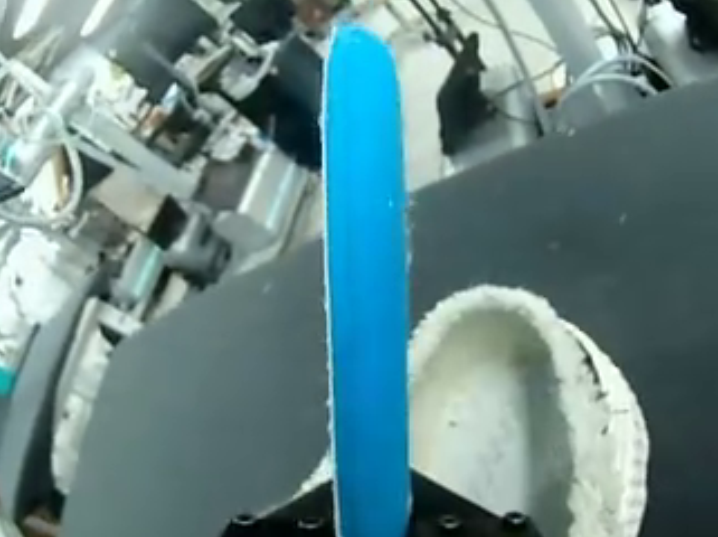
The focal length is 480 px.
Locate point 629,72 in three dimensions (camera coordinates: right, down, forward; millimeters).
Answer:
(541, -412, 791)

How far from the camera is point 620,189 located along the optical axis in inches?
7.18

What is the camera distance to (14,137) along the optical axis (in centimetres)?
128.2

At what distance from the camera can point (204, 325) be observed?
1.293ft

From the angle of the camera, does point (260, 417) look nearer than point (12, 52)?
Yes

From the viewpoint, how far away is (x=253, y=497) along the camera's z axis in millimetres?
232

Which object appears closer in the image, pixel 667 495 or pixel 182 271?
pixel 667 495

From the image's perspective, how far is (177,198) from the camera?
209.6 cm

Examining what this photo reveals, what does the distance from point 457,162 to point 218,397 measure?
2.675 feet

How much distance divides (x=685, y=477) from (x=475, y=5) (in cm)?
257.4

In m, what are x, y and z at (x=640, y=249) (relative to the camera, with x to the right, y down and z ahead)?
(0.109, -0.009, 0.161)

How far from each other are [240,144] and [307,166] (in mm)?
344

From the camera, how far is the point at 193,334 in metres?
0.400

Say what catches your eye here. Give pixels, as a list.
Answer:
- insole (370, 318)
- shoe (544, 430)

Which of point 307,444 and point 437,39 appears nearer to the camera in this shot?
point 307,444

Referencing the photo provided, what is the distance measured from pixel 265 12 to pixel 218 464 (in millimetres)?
4051

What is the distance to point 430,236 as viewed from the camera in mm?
252

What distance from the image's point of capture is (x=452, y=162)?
39.55 inches
